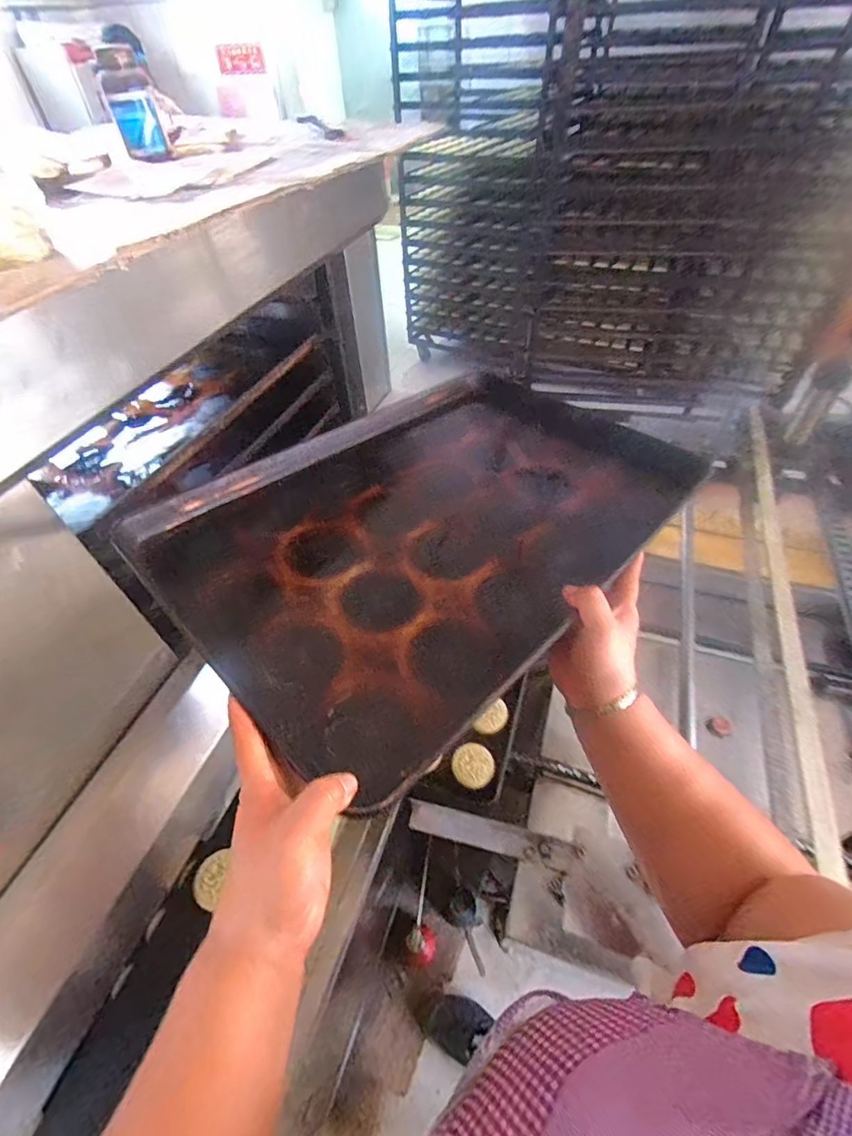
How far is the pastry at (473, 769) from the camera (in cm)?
81.6
